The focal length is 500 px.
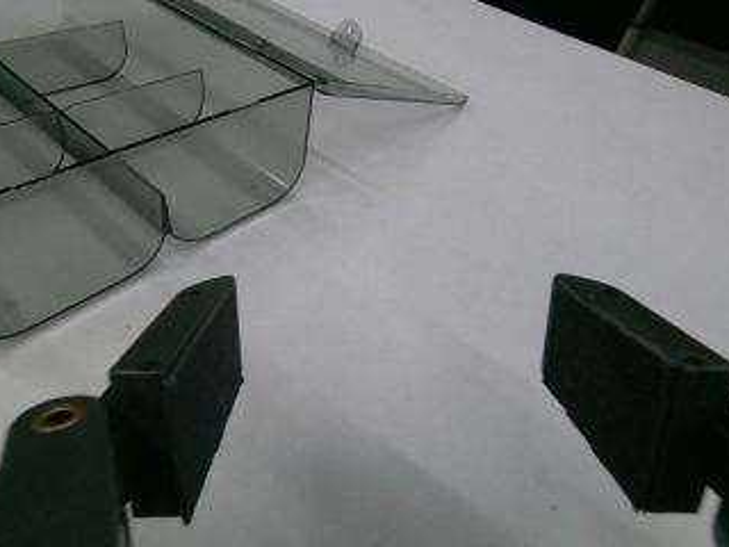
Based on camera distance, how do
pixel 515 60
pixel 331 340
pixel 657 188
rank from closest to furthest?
pixel 331 340 < pixel 657 188 < pixel 515 60

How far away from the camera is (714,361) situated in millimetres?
67

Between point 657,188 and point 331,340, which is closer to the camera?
point 331,340

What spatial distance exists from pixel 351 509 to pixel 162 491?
0.202 ft

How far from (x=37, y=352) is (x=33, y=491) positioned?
0.323 ft

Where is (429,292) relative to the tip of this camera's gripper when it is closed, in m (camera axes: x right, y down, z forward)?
(0.016, 0.000, 0.056)

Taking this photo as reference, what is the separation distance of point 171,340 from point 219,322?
1.1 cm

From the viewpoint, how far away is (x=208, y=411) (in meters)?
0.075

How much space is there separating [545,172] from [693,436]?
0.187 metres

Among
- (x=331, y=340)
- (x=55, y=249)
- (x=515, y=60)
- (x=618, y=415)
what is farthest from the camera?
(x=515, y=60)

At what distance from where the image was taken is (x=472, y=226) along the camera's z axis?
197 mm

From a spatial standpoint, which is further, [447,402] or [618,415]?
[447,402]

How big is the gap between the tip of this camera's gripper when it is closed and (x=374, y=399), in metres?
0.037

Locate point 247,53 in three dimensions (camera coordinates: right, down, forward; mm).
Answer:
(-43, -80, 179)

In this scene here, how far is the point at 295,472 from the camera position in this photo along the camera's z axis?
119 millimetres

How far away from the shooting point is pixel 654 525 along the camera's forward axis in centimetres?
12.4

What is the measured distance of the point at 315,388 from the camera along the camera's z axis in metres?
0.136

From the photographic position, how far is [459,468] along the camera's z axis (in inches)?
4.98

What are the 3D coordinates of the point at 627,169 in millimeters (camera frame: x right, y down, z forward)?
(132, -52, 251)

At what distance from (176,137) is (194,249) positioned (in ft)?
0.143

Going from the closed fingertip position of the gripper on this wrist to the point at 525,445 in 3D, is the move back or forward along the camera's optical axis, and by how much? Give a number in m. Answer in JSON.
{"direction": "forward", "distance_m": 0.021}

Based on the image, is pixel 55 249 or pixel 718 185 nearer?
pixel 55 249

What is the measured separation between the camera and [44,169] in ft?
0.561

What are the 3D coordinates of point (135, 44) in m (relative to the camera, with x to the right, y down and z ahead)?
(-0.105, -0.105, 0.222)

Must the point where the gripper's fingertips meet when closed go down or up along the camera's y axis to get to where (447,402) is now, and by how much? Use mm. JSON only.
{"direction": "down", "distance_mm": 30}

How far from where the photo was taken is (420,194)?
8.17 inches

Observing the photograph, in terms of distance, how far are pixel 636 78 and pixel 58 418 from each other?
1.289ft
